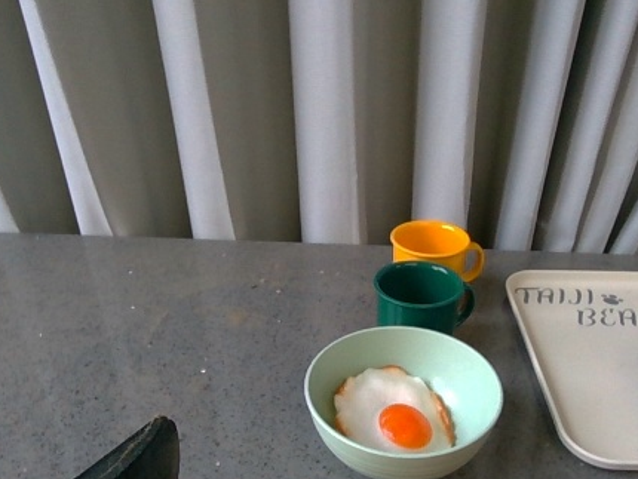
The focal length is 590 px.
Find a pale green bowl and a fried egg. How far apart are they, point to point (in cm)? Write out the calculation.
Pale green bowl: pixel (453, 368), depth: about 43.8 cm
Fried egg: pixel (386, 408), depth: about 41.4 cm
Difference in the image plane: about 5.7 cm
Depth difference = 43.8 - 41.4 = 2.4 cm
Total distance = sqrt(difference in the image plane^2 + depth difference^2) = sqrt(5.7^2 + 2.4^2) = 6.2 cm
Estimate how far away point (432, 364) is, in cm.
44.8
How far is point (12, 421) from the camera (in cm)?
43.9
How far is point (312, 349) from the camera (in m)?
0.52
